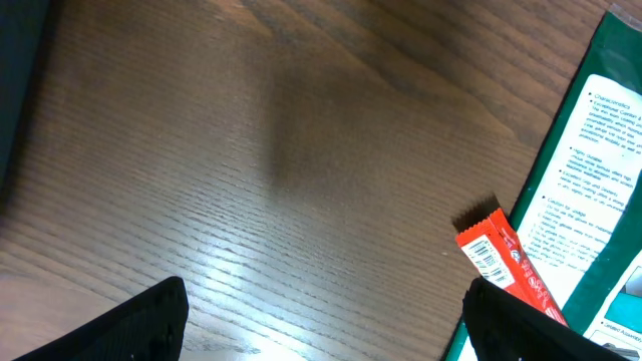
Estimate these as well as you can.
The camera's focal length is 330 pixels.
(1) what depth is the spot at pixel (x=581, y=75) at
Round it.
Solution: Depth: 20 cm.
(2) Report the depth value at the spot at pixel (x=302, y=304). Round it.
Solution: Roughly 20 cm.
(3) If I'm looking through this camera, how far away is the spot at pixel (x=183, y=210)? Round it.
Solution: Its depth is about 19 cm.
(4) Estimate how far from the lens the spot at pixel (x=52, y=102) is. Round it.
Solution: Close to 18 cm.
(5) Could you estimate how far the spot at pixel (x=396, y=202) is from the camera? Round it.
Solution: Depth: 20 cm.
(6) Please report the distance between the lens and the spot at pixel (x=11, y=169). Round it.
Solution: Approximately 19 cm.
